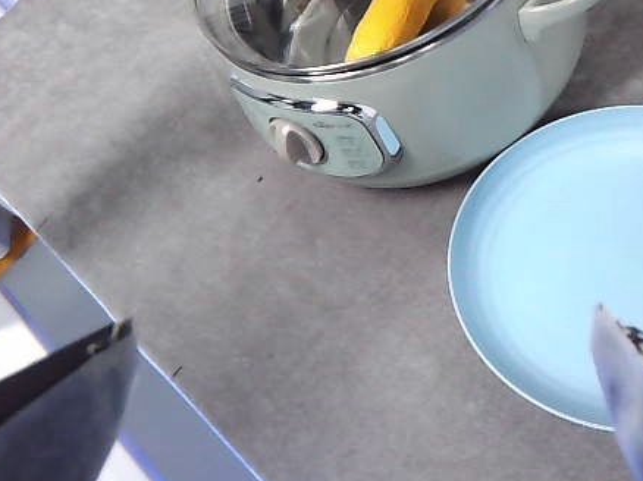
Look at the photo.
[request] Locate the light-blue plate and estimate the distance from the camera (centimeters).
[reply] (639, 255), 37.6 centimeters
